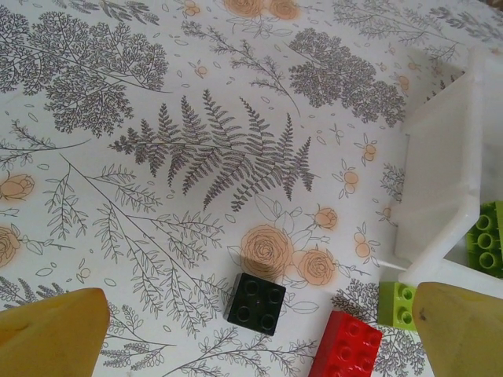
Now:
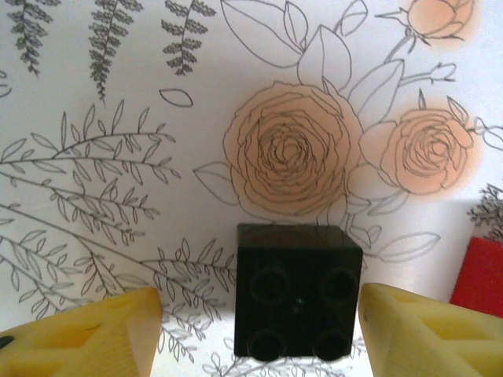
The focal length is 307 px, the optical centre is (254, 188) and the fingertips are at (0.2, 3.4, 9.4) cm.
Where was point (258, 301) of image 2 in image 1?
[246, 293]
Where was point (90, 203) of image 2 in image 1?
[182, 246]
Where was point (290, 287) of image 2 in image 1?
[258, 291]
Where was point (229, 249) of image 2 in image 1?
[230, 284]
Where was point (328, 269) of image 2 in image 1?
[272, 289]
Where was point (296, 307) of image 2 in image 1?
[258, 301]
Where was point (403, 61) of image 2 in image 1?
[311, 231]
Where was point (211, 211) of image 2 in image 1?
[229, 265]
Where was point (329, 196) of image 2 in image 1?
[276, 273]
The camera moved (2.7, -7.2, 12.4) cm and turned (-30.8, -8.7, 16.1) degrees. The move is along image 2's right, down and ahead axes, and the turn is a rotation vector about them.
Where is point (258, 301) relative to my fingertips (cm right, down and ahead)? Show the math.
Same point in image 1: (246, 293)
Lens distortion: small
With the camera's turn undone = (246, 293) rotated by (30.8, 8.7, -16.1) degrees = (298, 117)
Disparity in y = 117 - 301 = -184 px
Pixels from centre = 117 - 188 = -71 px
Depth = (focal length * move down - pixels from centre * move ahead) / disparity = (307 * (-7.2) - (-71) * 12.4) / (-184) = (-2210.4 - (-880.4)) / (-184) = -1330 / (-184) = 7.2 cm
Right of the camera = (x - centre x) * depth / focal length = (258 - 254) * 7.2 / 307 = 0.1 cm
Down from the camera = (y - centre y) * depth / focal length = (301 - 188) * 7.2 / 307 = 2.7 cm
Offset = (right, down, depth) - fingertips = (0.1, 2.7, 7.2) - (0.2, 3.4, 9.4) = (-0.1, -0.7, -2.2) cm
Between the fingers? maybe
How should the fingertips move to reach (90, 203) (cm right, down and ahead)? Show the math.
Same point in image 1: (182, 246)
Lens distortion: small
With the camera's turn undone = (182, 246) rotated by (30.8, 8.7, -16.1) degrees = (224, 90)
Disparity in x = 224 - 90 = 134 px
Pixels from centre = 224 - 254 = -30 px
Depth = (focal length * move right - pixels from centre * move ahead) / disparity = (307 * 2.7 - (-30) * 12.4) / 134 = (828.9 - (-372)) / 134 = 1200.9 / 134 = 9.0 cm
Right of the camera = (x - centre x) * depth / focal length = (90 - 254) * 9.0 / 307 = -4.8 cm
Down from the camera = (y - centre y) * depth / focal length = (203 - 188) * 9.0 / 307 = 0.4 cm
Offset = (right, down, depth) - fingertips = (-4.8, 0.4, 9.0) - (0.2, 3.4, 9.4) = (-5.0, -3.0, -0.4) cm
Between the fingers? no
